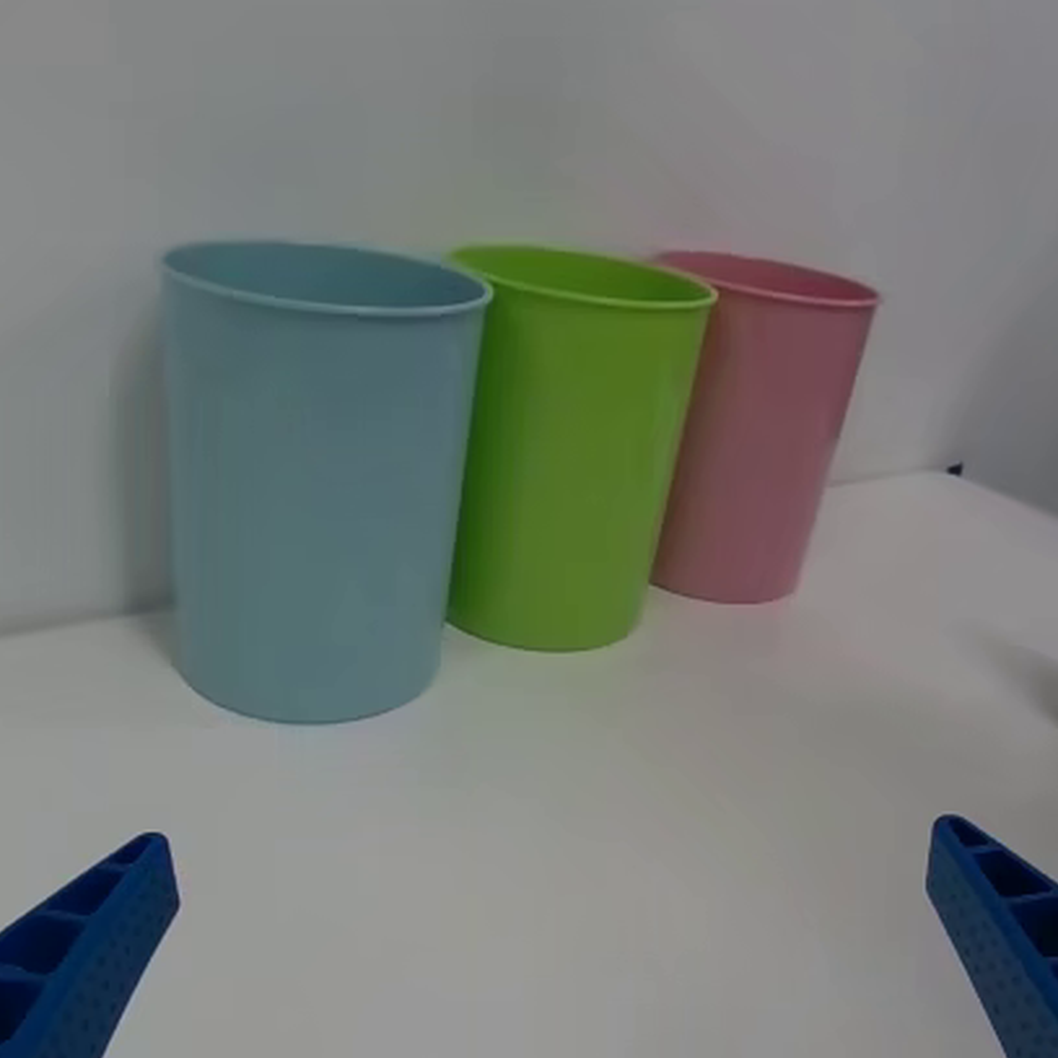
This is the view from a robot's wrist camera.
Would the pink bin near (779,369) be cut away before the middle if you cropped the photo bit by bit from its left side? no
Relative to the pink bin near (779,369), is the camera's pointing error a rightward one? no
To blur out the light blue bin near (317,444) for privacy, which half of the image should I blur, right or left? left
